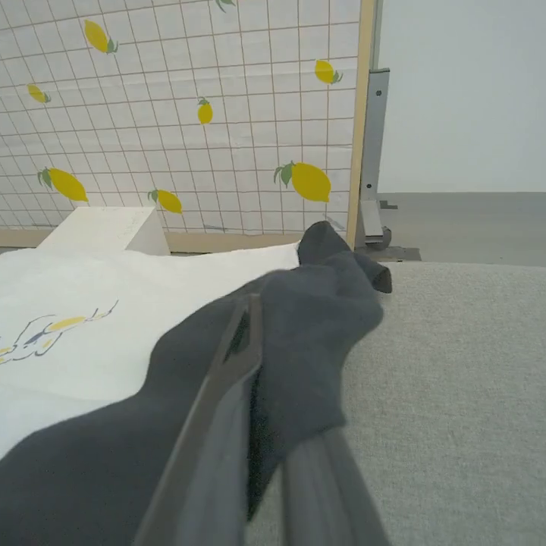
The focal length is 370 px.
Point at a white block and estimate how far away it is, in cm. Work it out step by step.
Location: (105, 227)
Edge pixels: (55, 228), (163, 231)
Size in the image = √((163 − 55)² + (231 − 228)²) = 108 px
Physical size ≈ 25.3 cm
Depth = focal length × physical size / size in the image = 370 × 25.3 / 108 = 86.7 cm
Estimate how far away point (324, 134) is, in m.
0.705
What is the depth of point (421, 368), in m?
0.238
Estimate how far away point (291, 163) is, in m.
0.757
